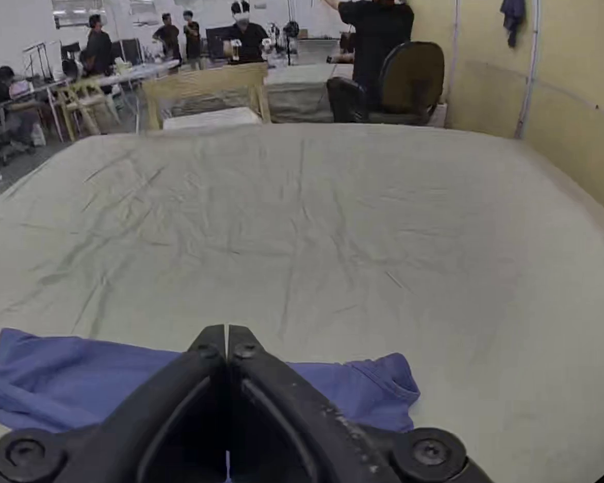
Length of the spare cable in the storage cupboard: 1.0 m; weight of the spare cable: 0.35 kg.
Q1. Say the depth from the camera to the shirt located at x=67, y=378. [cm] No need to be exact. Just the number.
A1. 26

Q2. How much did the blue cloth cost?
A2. The photo can't tell us what the blue cloth cost.

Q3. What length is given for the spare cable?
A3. The spare cable's length is given as 1.0 m.

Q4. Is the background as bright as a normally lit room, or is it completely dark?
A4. It is lit like a normal room, not completely dark.

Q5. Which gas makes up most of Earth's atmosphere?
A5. Nitrogen makes up most of Earth's atmosphere.

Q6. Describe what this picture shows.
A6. A dark gripper is over a blue cloth on a large pale covered table, with chairs, work tables and several people in the room behind.

